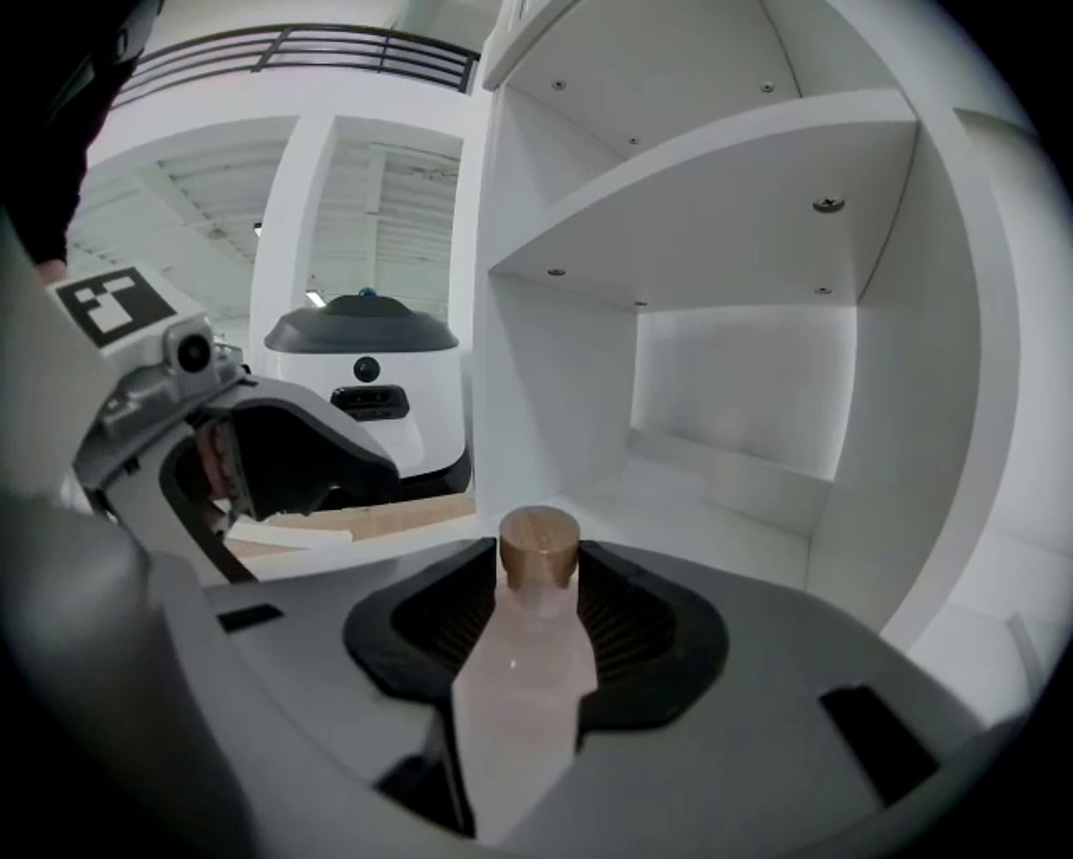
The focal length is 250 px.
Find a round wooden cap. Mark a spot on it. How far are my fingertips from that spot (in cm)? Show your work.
Where the fingertips would meet: pixel (520, 542), depth ~ 10.7 cm
Round wooden cap: pixel (540, 549), depth ~ 8.6 cm
Ahead = object depth - fingertip depth = 8.6 - 10.7 = -2.1 cm
Right of the fingertips ~ 0.9 cm
Down from the fingertips ~ -0.7 cm
Total distance = sqrt(ahead**2 + right**2 + down**2) = sqrt((-2.1)**2 + 0.9**2 + (-0.7)**2) = 2.4 cm
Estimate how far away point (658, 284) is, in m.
0.20
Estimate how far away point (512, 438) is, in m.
0.25
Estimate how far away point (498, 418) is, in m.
0.23
